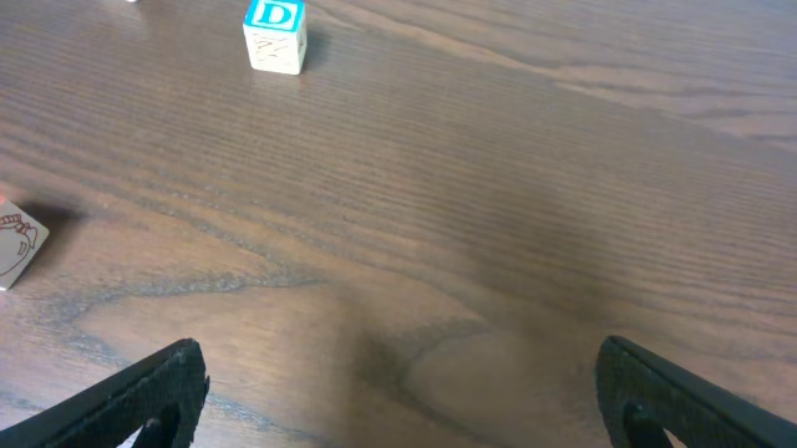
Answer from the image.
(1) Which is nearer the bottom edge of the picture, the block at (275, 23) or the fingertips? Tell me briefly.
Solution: The fingertips are closer to the bottom edge than the block at (275, 23).
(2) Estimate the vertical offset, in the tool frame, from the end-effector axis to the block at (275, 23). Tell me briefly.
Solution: Estimate: 8 cm up.
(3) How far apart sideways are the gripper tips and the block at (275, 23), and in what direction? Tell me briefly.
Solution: 7 cm to the left, roughly.
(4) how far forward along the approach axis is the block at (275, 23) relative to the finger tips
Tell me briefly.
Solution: 18 cm ahead.
